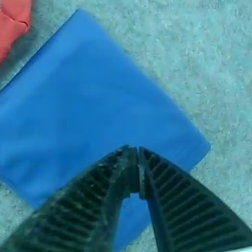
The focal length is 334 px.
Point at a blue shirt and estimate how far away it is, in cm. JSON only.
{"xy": [81, 117], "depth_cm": 26.8}
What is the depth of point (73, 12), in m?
0.286
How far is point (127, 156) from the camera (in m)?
0.130
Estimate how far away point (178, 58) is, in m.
0.338
